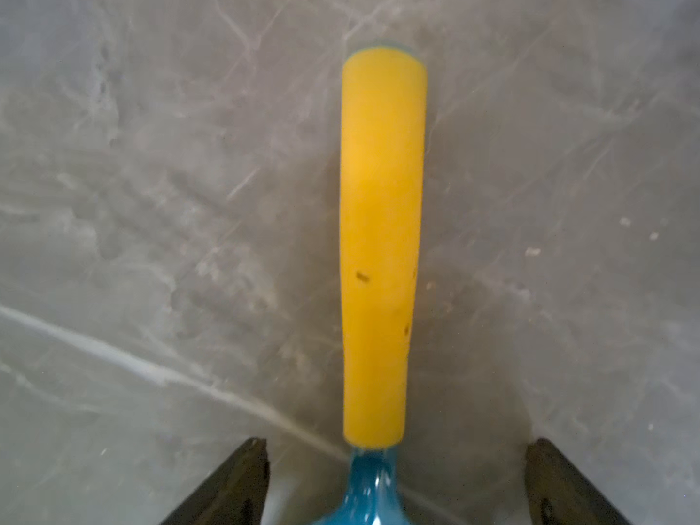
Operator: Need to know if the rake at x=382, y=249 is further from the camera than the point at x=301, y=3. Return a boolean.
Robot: False
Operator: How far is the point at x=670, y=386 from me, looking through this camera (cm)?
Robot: 8.5 centimetres.
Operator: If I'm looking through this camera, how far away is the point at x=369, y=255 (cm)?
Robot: 8.9 centimetres.
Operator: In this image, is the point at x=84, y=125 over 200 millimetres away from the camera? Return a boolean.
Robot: False
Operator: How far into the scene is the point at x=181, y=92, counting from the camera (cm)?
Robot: 13.2 centimetres.
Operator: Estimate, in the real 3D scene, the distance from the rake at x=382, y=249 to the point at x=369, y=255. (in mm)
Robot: 4 millimetres.
